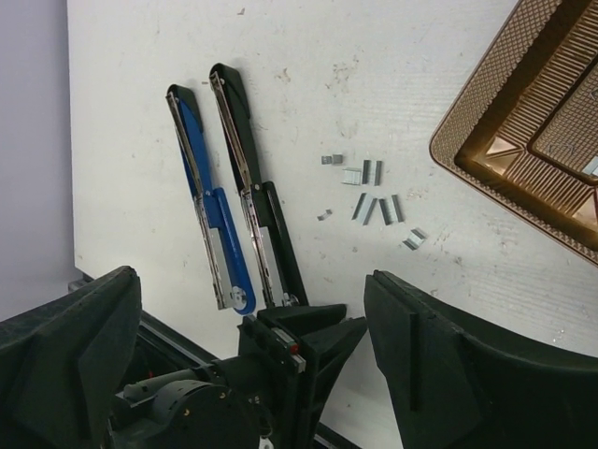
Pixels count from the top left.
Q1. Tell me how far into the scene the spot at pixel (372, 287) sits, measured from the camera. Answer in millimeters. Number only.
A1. 143

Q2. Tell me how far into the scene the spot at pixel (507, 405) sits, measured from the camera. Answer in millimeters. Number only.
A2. 68

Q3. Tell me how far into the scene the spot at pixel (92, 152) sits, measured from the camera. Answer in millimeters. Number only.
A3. 682

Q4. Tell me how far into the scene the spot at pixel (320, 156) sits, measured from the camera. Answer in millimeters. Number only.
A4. 394

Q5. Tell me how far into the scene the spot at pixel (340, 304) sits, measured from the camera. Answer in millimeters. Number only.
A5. 393

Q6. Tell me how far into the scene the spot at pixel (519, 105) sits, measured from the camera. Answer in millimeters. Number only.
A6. 282

